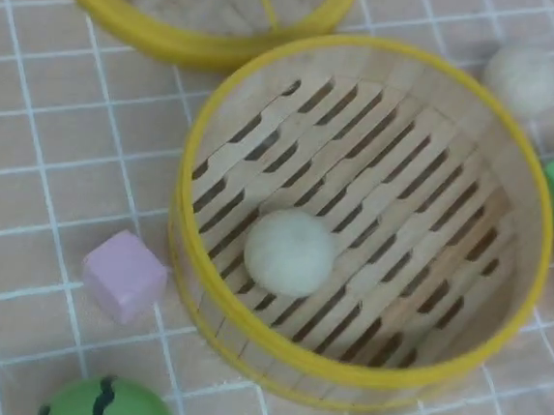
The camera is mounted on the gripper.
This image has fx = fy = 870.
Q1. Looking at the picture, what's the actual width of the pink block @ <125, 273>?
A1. 4.1 cm.

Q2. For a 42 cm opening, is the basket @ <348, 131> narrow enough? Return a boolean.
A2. True

